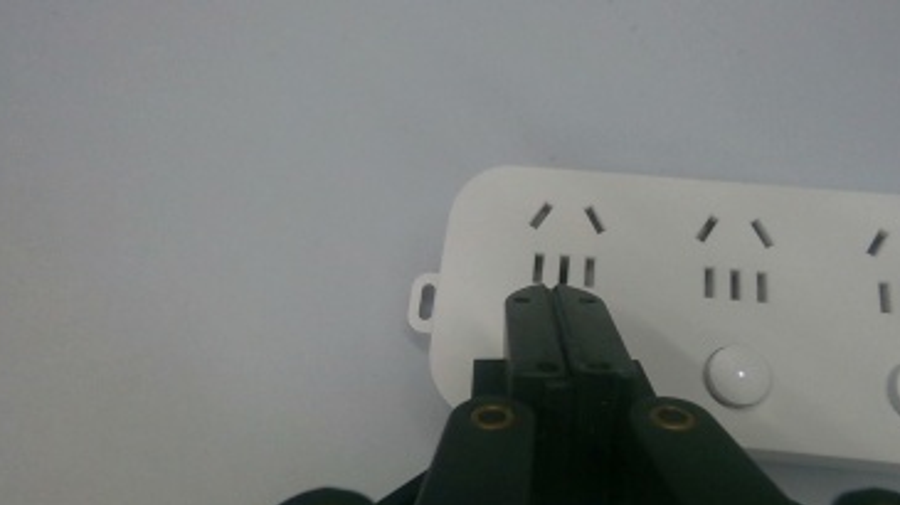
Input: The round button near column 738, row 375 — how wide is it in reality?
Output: 1.5 centimeters
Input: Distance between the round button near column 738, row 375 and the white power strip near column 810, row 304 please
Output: 2.6 centimeters
